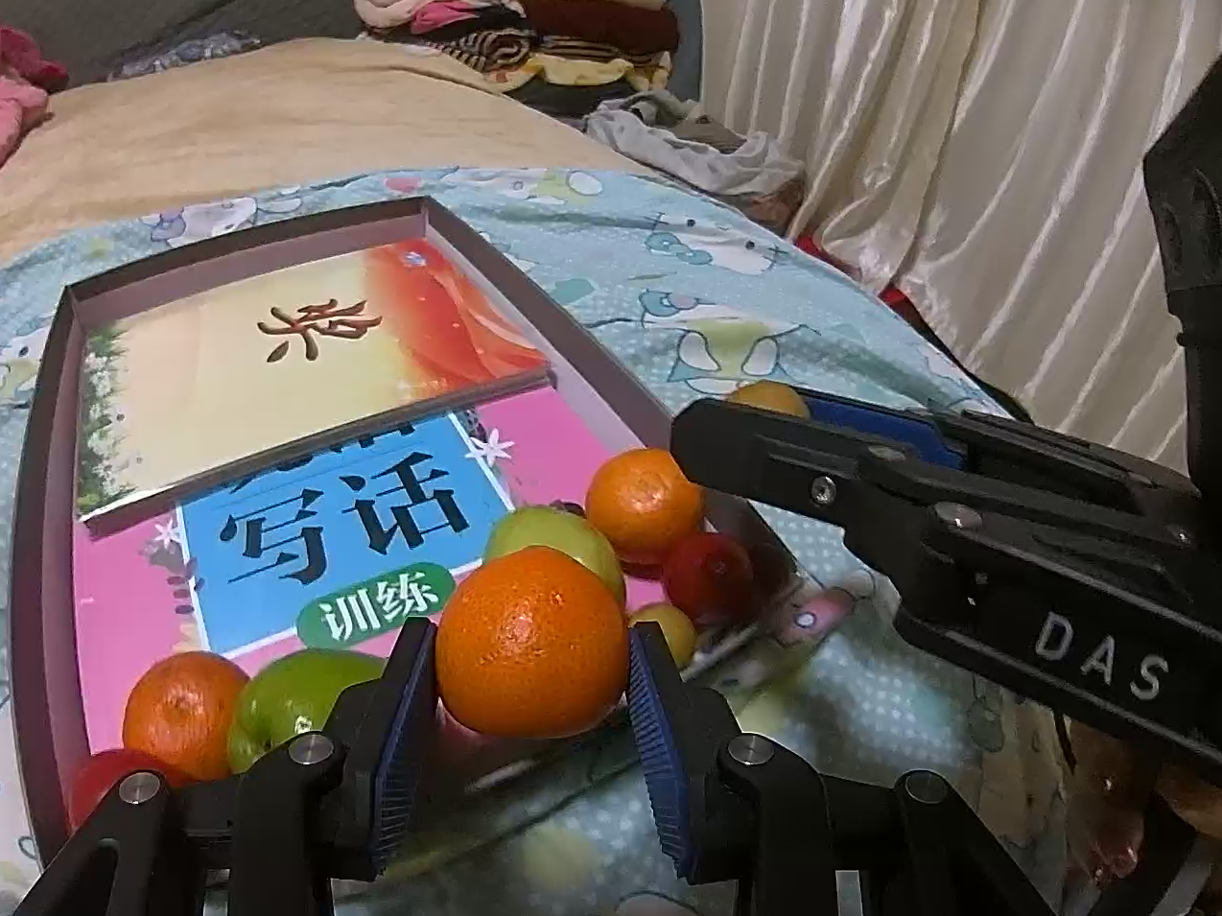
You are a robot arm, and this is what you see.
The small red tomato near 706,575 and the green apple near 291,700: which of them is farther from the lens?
small red tomato

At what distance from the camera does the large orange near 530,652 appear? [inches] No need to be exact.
4

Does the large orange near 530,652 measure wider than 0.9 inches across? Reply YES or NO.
YES

